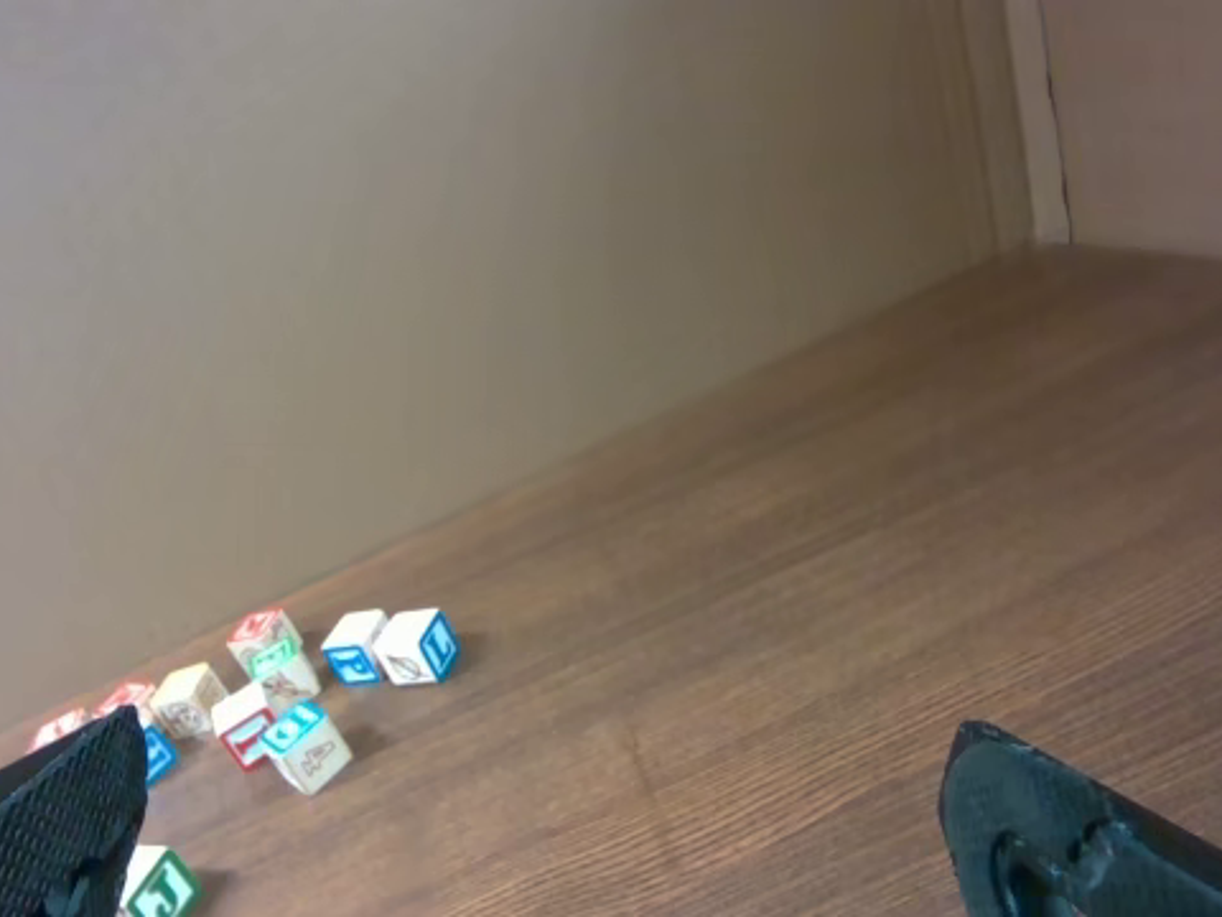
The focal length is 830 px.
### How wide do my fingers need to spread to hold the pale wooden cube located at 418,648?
about 45 millimeters

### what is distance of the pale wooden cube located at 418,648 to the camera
about 450 millimeters

